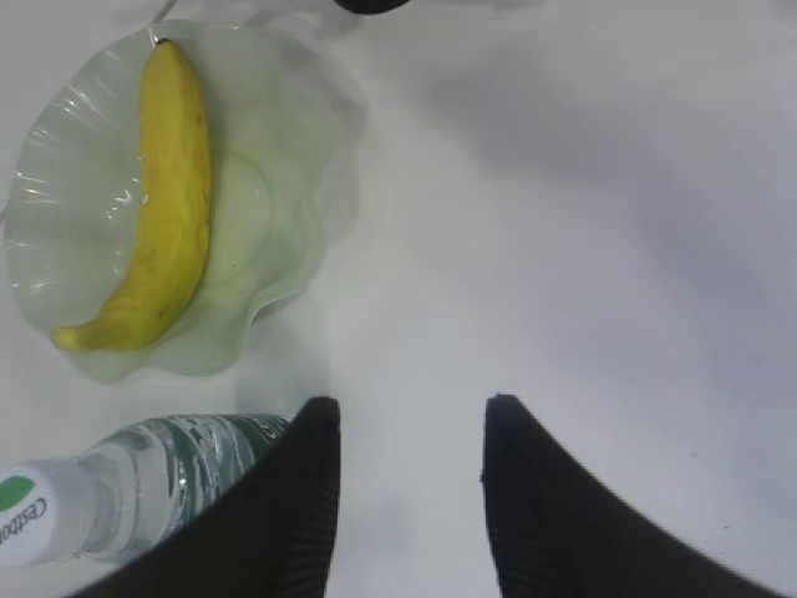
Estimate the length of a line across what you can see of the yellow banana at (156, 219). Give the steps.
Actual span ≈ 16.5 cm
Endpoints: (111, 349), (201, 90)
Span in pixels = sqrt((201 - 111)^2 + (349 - 90)^2) = 274 px
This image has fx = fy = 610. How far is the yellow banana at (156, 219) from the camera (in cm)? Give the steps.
Depth = focal length * actual span / span in pixels = 610 * 16.5 / 274 = 36.7 cm
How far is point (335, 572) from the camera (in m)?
0.33
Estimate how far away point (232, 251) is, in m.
0.39
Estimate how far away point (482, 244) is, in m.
0.34
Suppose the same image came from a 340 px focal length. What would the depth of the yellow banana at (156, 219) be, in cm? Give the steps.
Depth = focal length * actual span / span in pixels = 340 * 16.5 / 274 = 20.5 cm
